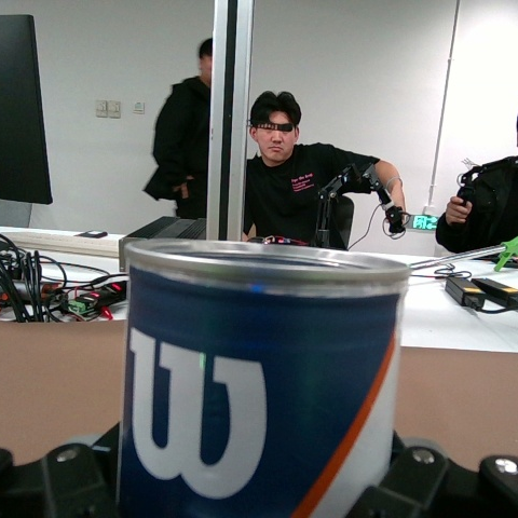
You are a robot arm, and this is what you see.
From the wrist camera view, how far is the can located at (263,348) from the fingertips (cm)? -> approximately 8.8 centimeters
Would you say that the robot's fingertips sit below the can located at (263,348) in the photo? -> yes
